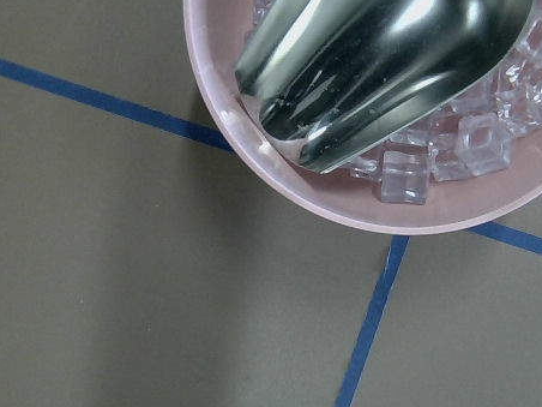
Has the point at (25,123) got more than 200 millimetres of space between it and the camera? Yes
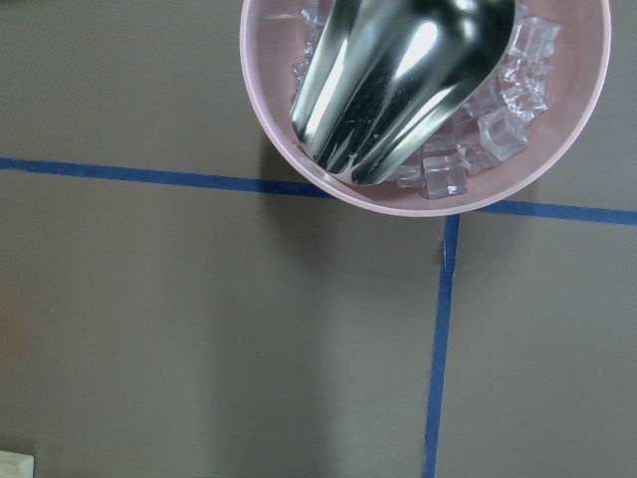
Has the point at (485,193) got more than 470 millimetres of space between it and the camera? No
